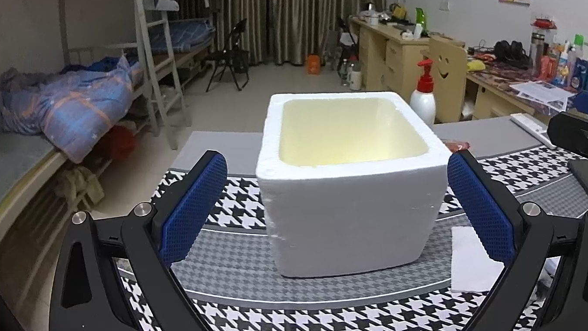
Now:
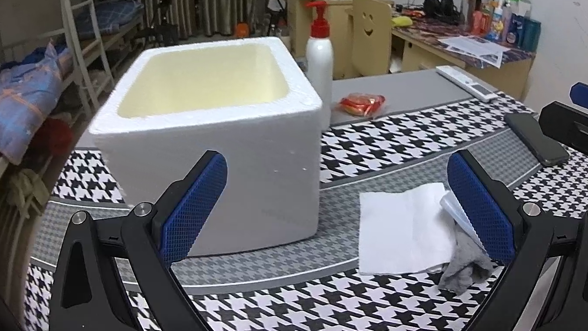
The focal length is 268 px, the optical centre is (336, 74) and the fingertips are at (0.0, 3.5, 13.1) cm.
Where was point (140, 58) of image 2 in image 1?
[272, 103]
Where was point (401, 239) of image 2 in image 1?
[485, 265]
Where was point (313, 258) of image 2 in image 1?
[415, 279]
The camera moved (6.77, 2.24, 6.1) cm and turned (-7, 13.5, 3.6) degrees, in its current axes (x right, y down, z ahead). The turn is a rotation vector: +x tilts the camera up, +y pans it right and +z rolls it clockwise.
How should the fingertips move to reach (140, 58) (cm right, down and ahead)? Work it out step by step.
Same point in image 1: (272, 103)
Lens distortion: too large to triangulate
Depth ~ 24.2 cm
Right of the camera ~ -22.1 cm
Down from the camera ~ -1.8 cm
From the fingertips = (right, down, depth) - fingertips = (-22.1, -1.8, 24.2) - (0.0, 3.5, 13.1) = (-22.1, -5.3, 11.1) cm
Is that point where the fingertips would close? no
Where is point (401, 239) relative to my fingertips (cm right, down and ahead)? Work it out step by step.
Same point in image 1: (485, 265)
Lens distortion: too large to triangulate
Depth ~ 23.7 cm
Right of the camera ~ 6.9 cm
Down from the camera ~ 17.4 cm
From the fingertips = (right, down, depth) - fingertips = (6.9, 17.4, 23.7) - (0.0, 3.5, 13.1) = (6.9, 13.9, 10.6) cm
Is that point where the fingertips would close? no
